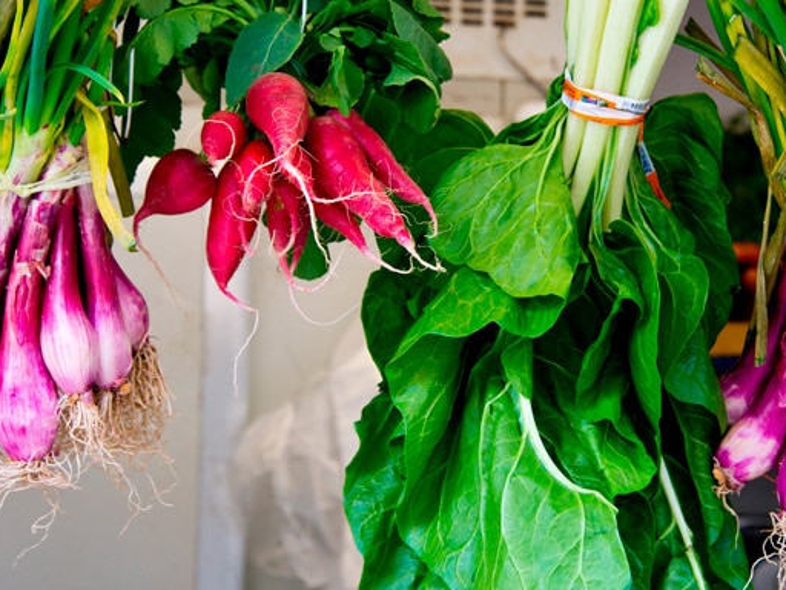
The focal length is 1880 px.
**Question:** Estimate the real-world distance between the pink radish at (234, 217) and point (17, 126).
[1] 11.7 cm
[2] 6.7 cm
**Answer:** [1]

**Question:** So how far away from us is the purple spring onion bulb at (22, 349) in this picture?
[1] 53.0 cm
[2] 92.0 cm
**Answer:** [2]

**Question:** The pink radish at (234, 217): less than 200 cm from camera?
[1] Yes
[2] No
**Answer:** [1]

